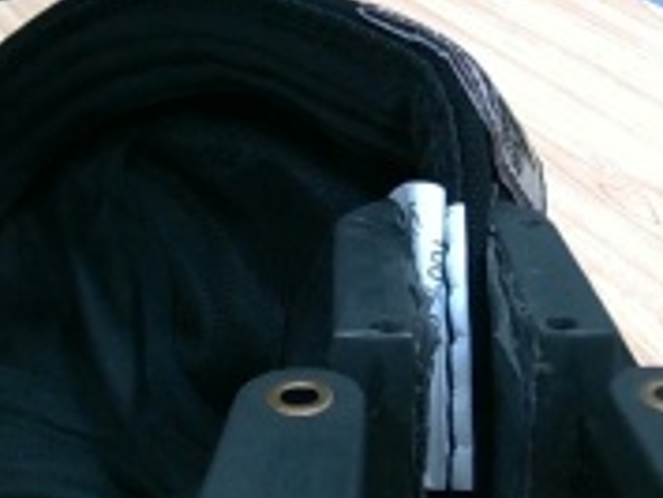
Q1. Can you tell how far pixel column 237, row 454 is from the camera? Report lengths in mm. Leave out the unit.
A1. 64

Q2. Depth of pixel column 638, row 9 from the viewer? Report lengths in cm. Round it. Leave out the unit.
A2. 49

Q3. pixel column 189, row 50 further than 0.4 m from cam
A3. no

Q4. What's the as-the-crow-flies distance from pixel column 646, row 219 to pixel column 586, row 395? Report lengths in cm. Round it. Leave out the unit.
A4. 29

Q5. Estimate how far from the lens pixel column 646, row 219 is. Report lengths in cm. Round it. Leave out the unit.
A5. 34

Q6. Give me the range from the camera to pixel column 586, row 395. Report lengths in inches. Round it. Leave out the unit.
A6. 3

